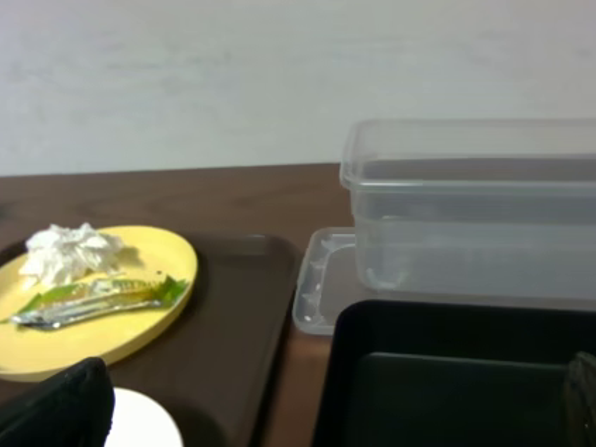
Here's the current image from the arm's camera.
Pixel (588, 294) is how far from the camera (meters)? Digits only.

0.328

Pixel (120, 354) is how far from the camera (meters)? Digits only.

0.331

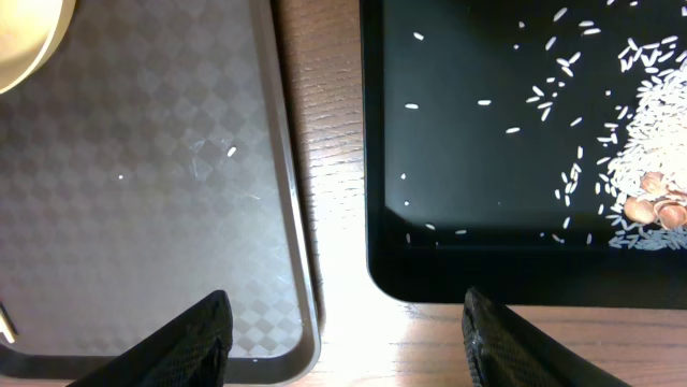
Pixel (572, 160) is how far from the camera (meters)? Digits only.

0.187

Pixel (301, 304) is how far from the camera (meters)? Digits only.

0.243

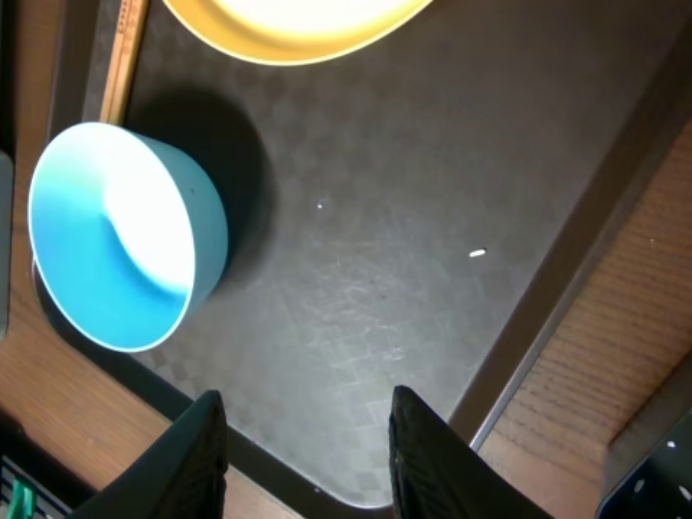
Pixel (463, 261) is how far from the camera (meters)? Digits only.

0.215

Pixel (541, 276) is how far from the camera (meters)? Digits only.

0.204

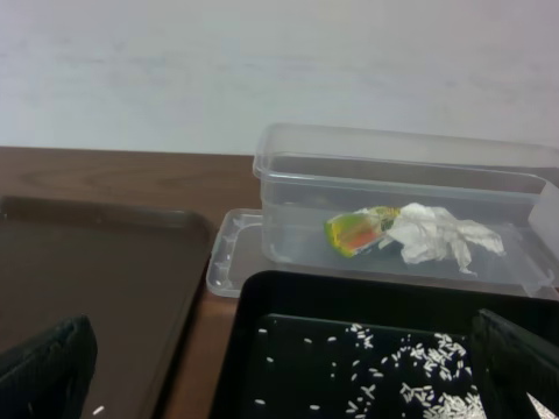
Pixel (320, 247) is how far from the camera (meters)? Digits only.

0.361

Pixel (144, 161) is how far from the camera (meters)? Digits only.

0.579

